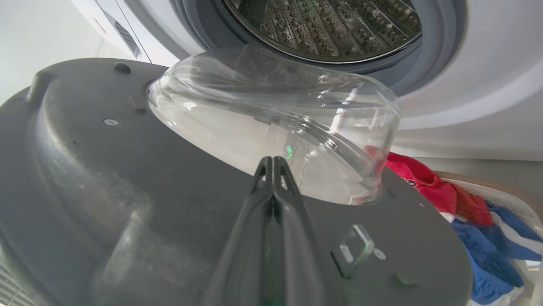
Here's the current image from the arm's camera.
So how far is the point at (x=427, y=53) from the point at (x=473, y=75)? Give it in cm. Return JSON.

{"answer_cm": 5.8}

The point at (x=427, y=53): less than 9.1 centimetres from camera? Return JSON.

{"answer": false}

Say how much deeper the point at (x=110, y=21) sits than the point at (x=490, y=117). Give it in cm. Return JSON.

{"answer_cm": 7.9}

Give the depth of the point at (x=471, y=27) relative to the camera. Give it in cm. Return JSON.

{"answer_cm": 16.8}

